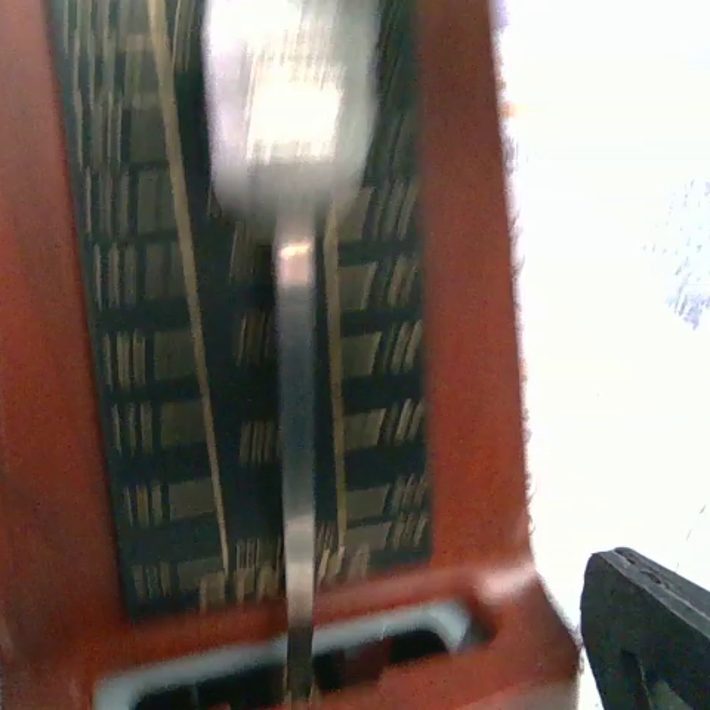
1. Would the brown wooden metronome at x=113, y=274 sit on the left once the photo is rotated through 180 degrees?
no
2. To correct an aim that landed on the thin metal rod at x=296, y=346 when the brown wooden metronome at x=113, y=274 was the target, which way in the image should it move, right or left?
left
